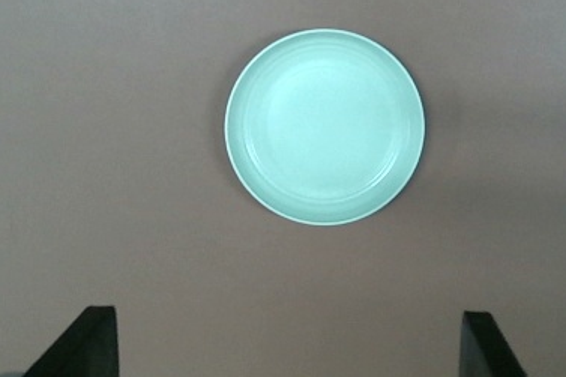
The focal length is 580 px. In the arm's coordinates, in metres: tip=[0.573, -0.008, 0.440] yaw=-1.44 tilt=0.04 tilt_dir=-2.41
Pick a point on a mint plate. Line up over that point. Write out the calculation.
Mint plate: at (326, 128)
Going straight down, the gripper lands at: (307, 128)
Offset right in the picture ~ 0.019 m
Offset up in the picture ~ 0.000 m
Picture right, in the arm's axes = (cos(yaw), sin(yaw)) = (cos(-1.44), sin(-1.44)) = (0.130, -0.991)
Picture up, in the arm's axes = (-sin(yaw), cos(yaw)) = (0.991, 0.130)
Move = offset right * picture right + offset up * picture up = 0.019 * (0.130, -0.991) + 0.000 * (0.991, 0.130) = (0.002, -0.019) m
New position = tip + move = (0.573, -0.008) + (0.002, -0.019) = (0.575, -0.027) m
Length of the move = sqrt(0.002**2 + (-0.019)**2) = 0.019 m
Already lined up (within 0.02 m)? 0.019 < 0.02, so yes
